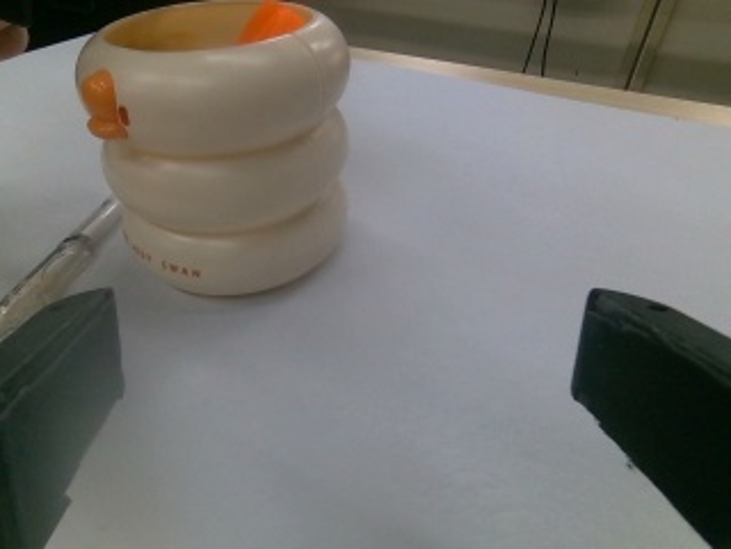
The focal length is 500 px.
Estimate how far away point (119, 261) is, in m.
0.235
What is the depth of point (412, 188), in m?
0.273
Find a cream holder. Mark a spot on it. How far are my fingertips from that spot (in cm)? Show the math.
Where the fingertips would meet: pixel (340, 302), depth ~ 11.2 cm
Cream holder: pixel (218, 120), depth ~ 15.8 cm
Ahead = object depth - fingertip depth = 15.8 - 11.2 = 4.6 cm
Right of the fingertips ~ -3.5 cm
Down from the fingertips ~ -5.6 cm
Straight-line distance = sqrt(ahead**2 + right**2 + down**2) = sqrt(4.6**2 + (-3.5)**2 + (-5.6)**2) = 8.0 cm
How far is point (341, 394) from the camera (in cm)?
17.1
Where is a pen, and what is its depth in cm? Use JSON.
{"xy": [39, 289], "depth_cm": 21.1}
